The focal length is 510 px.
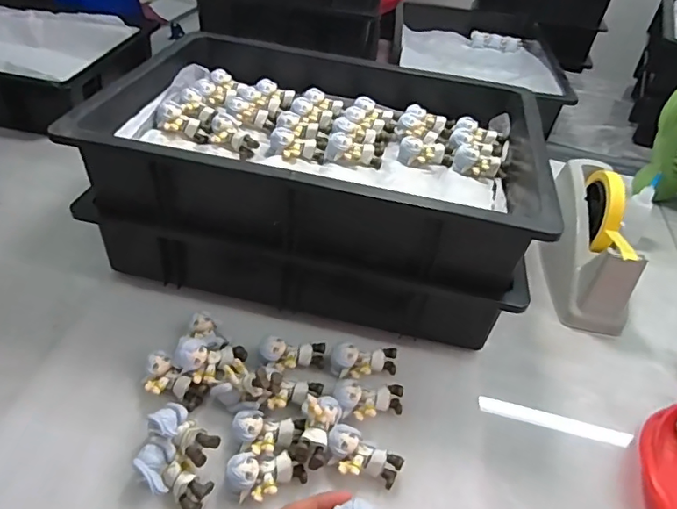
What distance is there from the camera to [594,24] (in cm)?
119.3

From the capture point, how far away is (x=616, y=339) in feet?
1.854

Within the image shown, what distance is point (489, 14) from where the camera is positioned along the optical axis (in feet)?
3.748

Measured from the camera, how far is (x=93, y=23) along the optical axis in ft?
3.018

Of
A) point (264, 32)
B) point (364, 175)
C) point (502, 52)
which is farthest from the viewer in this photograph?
point (502, 52)

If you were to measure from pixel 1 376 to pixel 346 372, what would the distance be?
0.311m

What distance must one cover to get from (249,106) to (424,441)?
16.45 inches

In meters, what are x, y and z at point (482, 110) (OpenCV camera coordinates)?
(0.187, -0.187, 0.666)

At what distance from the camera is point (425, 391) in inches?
19.10

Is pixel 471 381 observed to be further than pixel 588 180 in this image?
No

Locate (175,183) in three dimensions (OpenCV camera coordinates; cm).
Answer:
(-15.1, -6.6, 47.8)

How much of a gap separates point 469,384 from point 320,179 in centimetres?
24.9

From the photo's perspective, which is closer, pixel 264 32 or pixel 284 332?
pixel 284 332

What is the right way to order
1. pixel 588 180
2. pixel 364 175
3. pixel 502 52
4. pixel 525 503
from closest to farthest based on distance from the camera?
1. pixel 525 503
2. pixel 364 175
3. pixel 588 180
4. pixel 502 52

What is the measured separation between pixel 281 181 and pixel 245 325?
0.571 feet

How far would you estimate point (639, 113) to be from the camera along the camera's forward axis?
3.037 feet

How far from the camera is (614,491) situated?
17.06 inches

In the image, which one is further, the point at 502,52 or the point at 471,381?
the point at 502,52

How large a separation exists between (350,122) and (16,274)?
0.408 meters

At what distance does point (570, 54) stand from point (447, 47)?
1.089ft

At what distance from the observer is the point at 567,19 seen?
46.50 inches

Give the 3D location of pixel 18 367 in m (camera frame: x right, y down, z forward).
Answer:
(-0.291, 0.103, 0.469)

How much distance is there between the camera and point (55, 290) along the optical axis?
1.772 ft
